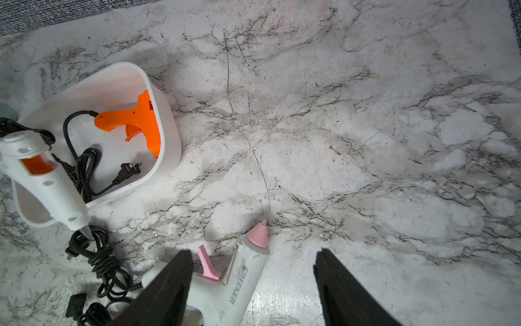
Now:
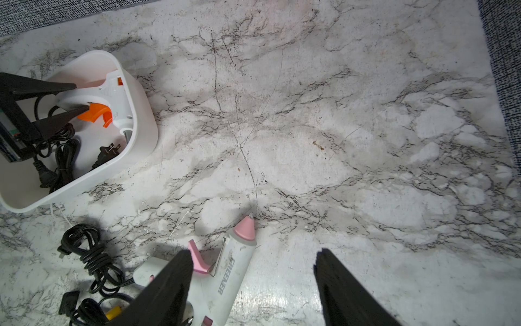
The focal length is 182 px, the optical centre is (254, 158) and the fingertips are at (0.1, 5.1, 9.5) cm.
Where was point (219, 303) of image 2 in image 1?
[231, 312]
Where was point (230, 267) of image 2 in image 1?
[243, 275]
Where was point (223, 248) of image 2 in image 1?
[235, 255]
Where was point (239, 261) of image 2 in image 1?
[252, 269]
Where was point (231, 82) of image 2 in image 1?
[244, 83]
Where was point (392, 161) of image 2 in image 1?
[414, 168]
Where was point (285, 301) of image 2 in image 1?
[299, 312]
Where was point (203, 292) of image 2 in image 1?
[214, 301]
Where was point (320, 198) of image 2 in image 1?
[336, 206]
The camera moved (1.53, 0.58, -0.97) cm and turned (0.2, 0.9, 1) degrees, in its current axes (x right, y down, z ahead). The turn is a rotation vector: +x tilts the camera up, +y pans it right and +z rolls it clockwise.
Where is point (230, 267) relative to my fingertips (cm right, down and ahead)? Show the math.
Same point in image 1: (243, 275)
Lens distortion: small
Without the rotation = (243, 275) rotated by (-0.2, -0.9, -1) degrees = (242, 276)
Disparity in x = 242 - 230 = 12 px
Pixels from centre = 242 - 254 = -12 px
Depth = (focal length · move right - pixels from centre · move ahead) / disparity = (182 · 1.53 - (-12) · (-0.97)) / 12 = (278.46 - 11.64) / 12 = 266.82 / 12 = 22.2 cm
Right of the camera ≈ -2.8 cm
Down from the camera ≈ 12.3 cm
From the fingertips = (right, down, depth) - fingertips = (-2.8, 12.3, 22.2) - (0.1, 5.1, 9.5) = (-2.9, 7.2, 12.7) cm
Between the fingers? no
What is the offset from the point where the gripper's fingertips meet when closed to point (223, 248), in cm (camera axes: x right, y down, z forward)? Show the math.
Same point in image 1: (235, 255)
Lens distortion: small
Without the rotation = (235, 255) rotated by (-0.2, -0.9, -1) degrees = (234, 256)
Disparity in x = 234 - 223 = 11 px
Pixels from centre = 234 - 254 = -20 px
Depth = (focal length · move right - pixels from centre · move ahead) / disparity = (182 · 1.53 - (-20) · (-0.97)) / 11 = (278.46 - 19.4) / 11 = 259.06 / 11 = 23.6 cm
Right of the camera ≈ -3.9 cm
Down from the camera ≈ 10.7 cm
From the fingertips = (right, down, depth) - fingertips = (-3.9, 10.7, 23.6) - (0.1, 5.1, 9.5) = (-4.0, 5.6, 14.1) cm
Between the fingers? no
